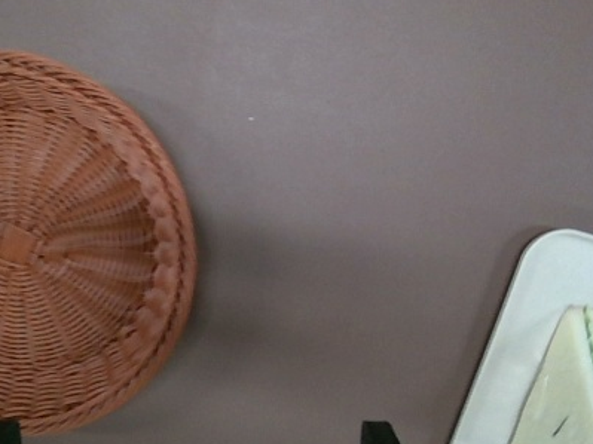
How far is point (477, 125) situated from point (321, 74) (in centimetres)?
13.0

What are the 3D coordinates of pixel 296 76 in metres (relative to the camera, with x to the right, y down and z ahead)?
(-0.001, -0.113, 0.458)

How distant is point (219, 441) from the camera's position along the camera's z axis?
0.497 m

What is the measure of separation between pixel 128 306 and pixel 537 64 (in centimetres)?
37.5

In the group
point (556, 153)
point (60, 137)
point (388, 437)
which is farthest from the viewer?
point (556, 153)

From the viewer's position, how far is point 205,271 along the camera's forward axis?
47.4cm

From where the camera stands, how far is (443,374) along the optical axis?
503mm

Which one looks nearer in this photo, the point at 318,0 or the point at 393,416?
the point at 318,0

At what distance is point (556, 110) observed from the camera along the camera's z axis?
0.477 metres

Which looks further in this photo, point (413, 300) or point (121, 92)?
point (413, 300)

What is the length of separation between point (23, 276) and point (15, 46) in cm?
18.4

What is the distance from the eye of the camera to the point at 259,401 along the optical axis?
1.621ft

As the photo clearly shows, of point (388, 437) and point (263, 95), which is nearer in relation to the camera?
point (388, 437)

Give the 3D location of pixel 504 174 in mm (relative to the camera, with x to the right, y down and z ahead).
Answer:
(165, -37, 481)

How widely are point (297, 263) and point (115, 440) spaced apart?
0.227 m

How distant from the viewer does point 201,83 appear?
453mm

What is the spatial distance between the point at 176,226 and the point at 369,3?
8.87 inches

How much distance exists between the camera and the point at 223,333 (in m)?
0.483

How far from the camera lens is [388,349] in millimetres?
496

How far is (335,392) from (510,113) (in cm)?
27.0

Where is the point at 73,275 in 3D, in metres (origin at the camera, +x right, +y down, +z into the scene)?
(-0.183, 0.044, 0.455)

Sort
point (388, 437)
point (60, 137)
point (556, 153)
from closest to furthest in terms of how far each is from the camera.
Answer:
point (388, 437), point (60, 137), point (556, 153)

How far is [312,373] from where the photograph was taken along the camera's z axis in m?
0.494
